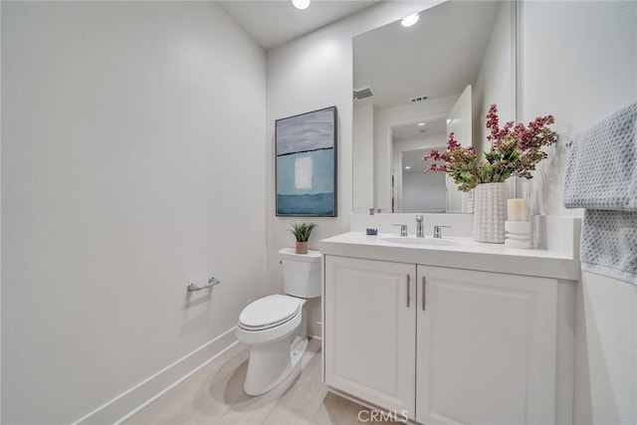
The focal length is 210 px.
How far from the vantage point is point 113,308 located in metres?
1.02

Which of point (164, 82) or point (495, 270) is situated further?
point (164, 82)

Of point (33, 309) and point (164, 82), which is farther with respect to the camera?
point (164, 82)

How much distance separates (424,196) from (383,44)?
1.11 metres

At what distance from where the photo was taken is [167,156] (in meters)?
1.25

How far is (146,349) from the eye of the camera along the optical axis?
1.15m

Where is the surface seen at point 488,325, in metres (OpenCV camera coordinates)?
(0.63, 0.42, 0.79)

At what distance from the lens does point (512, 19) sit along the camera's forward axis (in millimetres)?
1156

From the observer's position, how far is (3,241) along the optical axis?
2.45 feet

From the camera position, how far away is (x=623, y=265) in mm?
489

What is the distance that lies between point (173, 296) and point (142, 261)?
0.28 metres

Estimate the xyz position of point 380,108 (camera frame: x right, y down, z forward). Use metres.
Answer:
(0.45, -0.75, 1.54)

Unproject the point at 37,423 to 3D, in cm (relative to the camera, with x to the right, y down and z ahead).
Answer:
(-107, 81, 81)

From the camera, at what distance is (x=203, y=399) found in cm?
118

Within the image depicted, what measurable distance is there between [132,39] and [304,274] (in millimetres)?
1655

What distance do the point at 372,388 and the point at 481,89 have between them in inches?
67.6

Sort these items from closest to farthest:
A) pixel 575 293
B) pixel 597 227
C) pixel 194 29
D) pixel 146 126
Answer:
pixel 597 227, pixel 575 293, pixel 146 126, pixel 194 29

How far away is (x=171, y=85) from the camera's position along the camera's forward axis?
127cm

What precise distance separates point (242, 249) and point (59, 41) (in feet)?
4.55

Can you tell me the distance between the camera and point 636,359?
0.50 meters

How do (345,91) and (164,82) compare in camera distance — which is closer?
(164,82)

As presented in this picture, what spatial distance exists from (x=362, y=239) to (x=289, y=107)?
132cm

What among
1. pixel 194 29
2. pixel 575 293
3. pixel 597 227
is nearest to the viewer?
pixel 597 227
